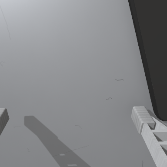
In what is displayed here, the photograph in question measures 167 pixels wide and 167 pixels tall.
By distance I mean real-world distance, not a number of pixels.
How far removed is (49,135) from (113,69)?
0.090m

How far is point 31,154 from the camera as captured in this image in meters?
0.167

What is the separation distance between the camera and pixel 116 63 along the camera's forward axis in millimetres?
128

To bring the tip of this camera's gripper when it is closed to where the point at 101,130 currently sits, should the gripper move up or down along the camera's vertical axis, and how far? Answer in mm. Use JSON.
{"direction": "down", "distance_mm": 20}

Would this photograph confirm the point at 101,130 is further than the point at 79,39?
Yes

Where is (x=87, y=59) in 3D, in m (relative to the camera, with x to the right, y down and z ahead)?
(0.003, -0.019, 0.128)

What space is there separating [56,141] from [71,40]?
10.0cm

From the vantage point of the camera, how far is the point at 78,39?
122 mm

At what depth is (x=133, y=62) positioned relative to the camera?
0.127 meters

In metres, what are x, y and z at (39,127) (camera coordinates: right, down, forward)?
(-0.043, 0.043, 0.153)

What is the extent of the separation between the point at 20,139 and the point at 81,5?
5.37 inches

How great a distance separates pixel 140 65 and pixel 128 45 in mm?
19

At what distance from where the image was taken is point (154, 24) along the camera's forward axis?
10.9 centimetres

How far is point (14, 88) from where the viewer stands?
0.457 feet

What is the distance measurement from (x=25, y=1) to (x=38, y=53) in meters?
0.038

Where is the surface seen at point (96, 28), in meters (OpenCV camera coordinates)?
(0.010, -0.041, 0.119)

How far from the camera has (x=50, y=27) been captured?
4.72 inches

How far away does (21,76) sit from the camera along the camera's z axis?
135 millimetres

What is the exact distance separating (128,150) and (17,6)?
0.161 metres

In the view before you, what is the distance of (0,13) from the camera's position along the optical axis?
0.384ft

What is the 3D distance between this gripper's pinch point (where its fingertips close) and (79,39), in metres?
0.061
